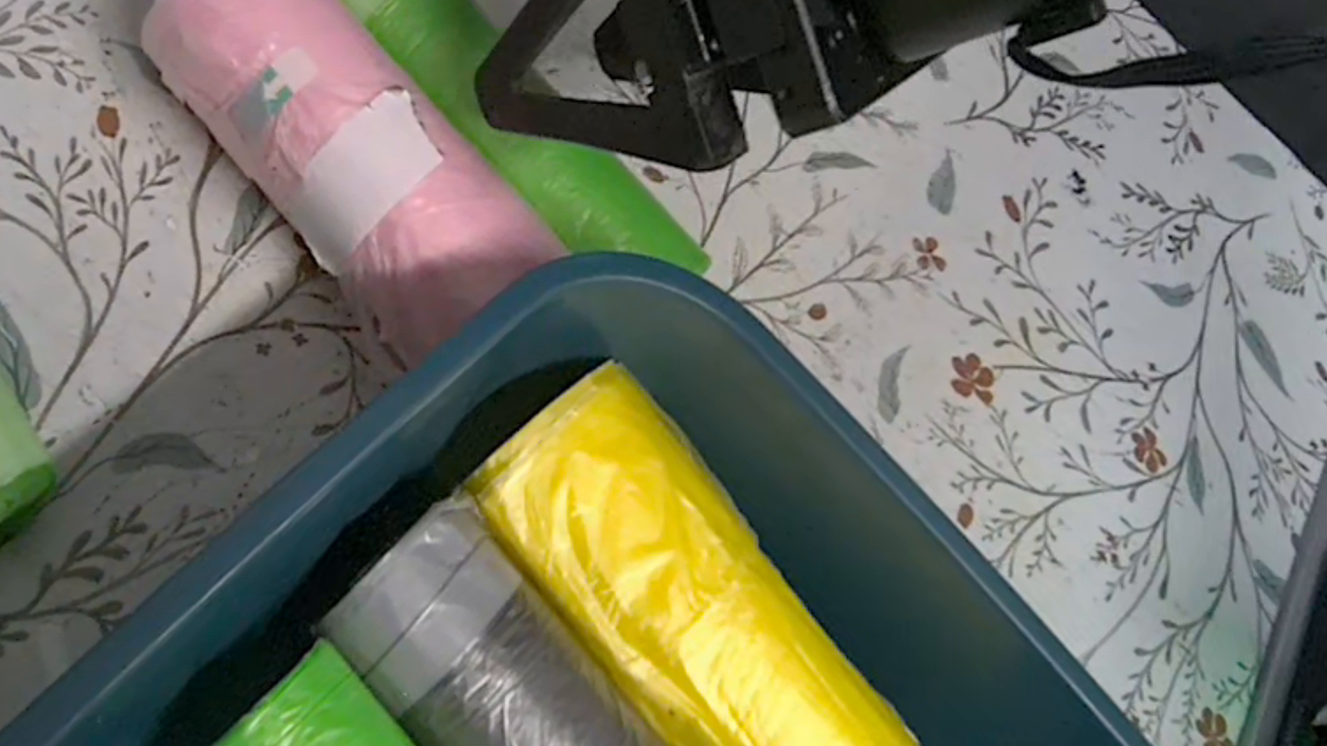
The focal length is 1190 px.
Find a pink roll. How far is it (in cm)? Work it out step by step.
Pixel: (296, 87)
Edge pixels: (268, 199), (408, 81)
Span in pixels = sqrt((408 - 268)^2 + (199 - 81)^2) = 183 px
True span: about 4.7 cm
Depth = focal length * true span / span in pixels = 1190 * 4.7 / 183 = 30.6 cm
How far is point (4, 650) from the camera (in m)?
0.268
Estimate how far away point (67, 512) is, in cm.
28.6
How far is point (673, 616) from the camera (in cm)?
28.3
